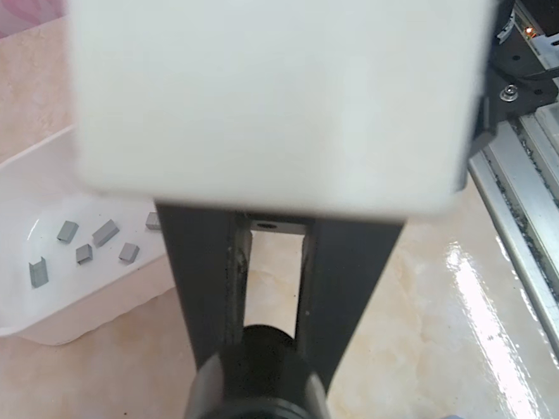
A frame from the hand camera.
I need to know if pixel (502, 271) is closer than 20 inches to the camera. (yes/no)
yes

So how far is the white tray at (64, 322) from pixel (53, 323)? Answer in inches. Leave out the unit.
0.3

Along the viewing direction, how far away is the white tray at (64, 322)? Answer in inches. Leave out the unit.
11.7

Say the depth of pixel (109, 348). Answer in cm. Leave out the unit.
32.6

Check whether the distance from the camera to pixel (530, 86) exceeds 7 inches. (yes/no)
yes

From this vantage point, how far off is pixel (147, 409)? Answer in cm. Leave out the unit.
29.5

